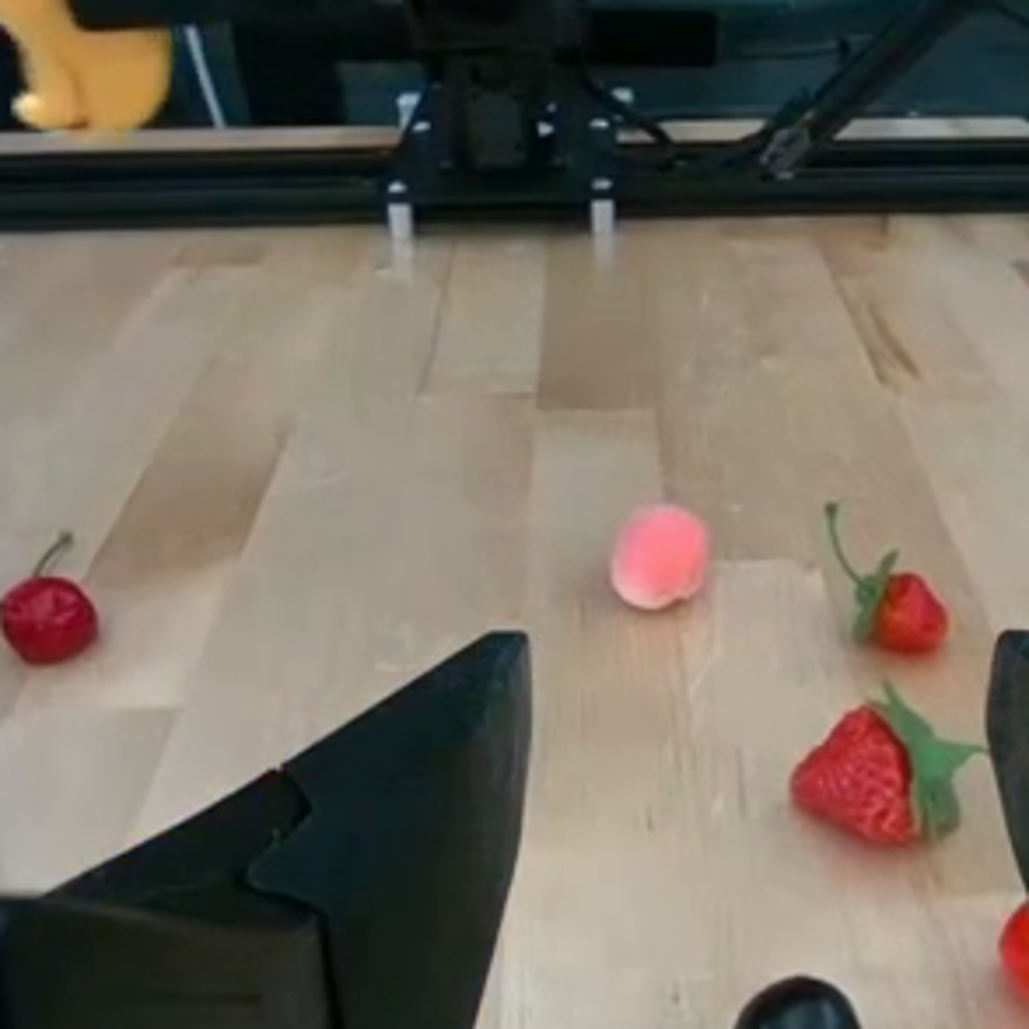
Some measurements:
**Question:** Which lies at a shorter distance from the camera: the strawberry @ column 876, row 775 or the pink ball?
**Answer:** strawberry

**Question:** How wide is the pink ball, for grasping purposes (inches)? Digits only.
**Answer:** 1.1

